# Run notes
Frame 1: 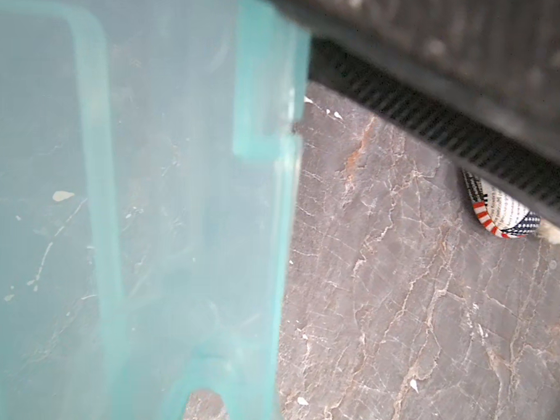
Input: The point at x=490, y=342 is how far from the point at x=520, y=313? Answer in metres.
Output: 0.040
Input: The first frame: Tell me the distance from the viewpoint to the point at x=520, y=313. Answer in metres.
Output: 0.308
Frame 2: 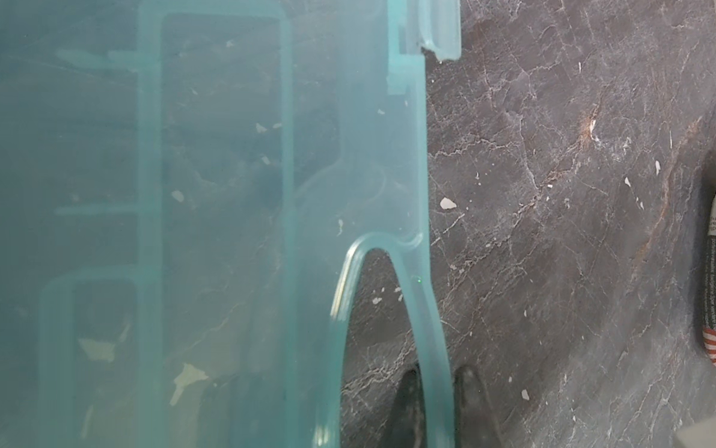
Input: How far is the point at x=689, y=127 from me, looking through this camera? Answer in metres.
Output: 0.291
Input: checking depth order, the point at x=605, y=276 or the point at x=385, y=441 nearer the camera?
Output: point at x=385, y=441
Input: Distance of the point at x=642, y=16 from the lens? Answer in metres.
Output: 0.257
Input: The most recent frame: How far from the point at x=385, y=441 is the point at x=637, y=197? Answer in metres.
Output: 0.266
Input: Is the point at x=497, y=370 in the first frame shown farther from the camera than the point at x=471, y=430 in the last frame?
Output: yes
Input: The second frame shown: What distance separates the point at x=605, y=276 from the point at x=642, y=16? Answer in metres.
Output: 0.190
